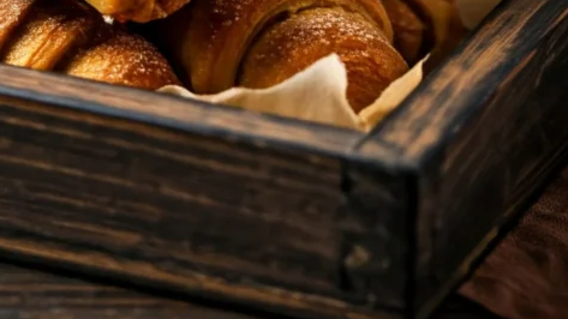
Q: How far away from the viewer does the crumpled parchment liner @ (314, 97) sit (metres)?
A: 0.655 m
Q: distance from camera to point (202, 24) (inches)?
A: 27.0 in
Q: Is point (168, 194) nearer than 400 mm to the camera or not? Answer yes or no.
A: No
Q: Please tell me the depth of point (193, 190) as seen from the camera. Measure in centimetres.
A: 63.0 cm
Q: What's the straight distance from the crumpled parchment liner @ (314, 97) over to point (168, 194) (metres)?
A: 0.050 m
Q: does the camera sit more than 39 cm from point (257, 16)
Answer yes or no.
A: Yes
